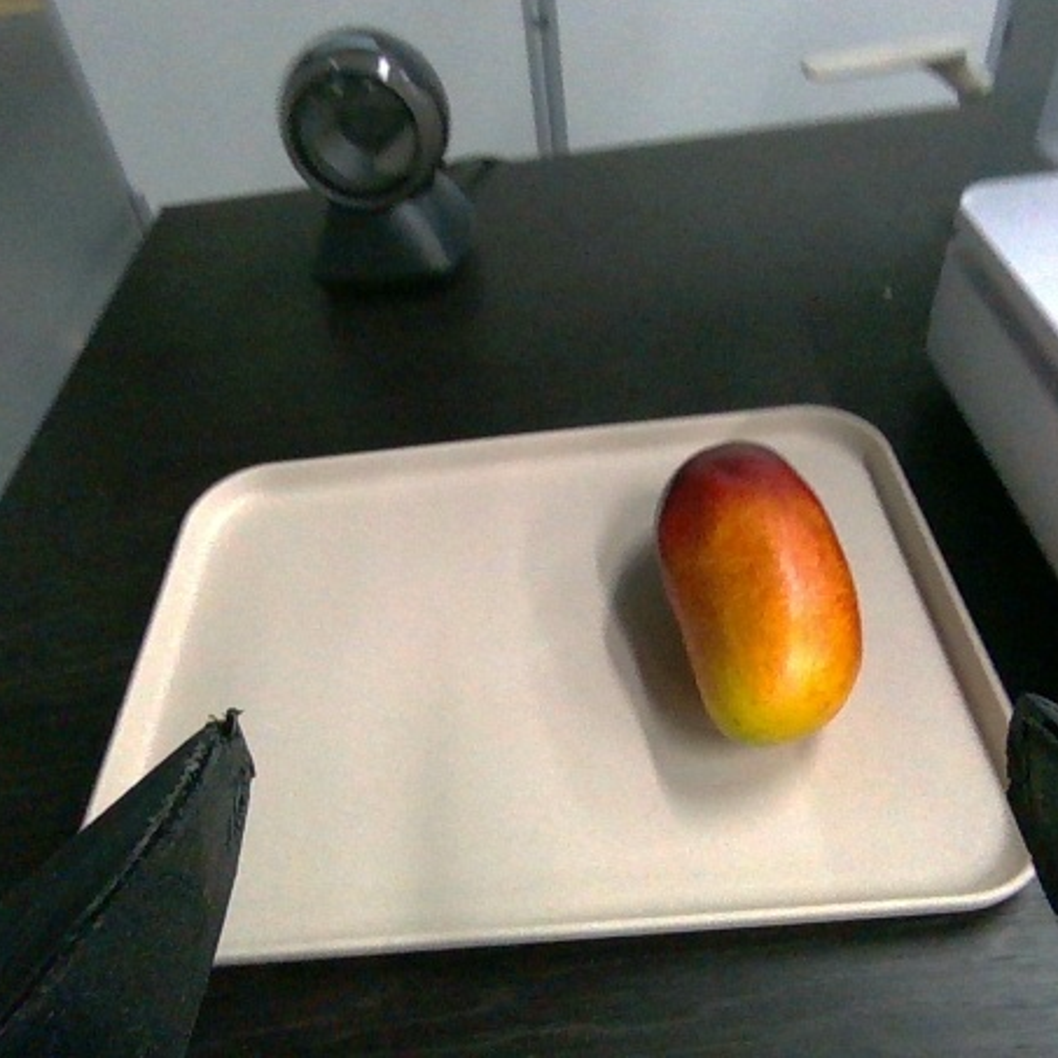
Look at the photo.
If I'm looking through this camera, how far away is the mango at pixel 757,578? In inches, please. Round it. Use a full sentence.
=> From where the picture was taken, the mango at pixel 757,578 is about 12 in away.
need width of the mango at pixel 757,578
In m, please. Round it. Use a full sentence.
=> To fit around the mango at pixel 757,578, the fingers should spread 0.06 m.
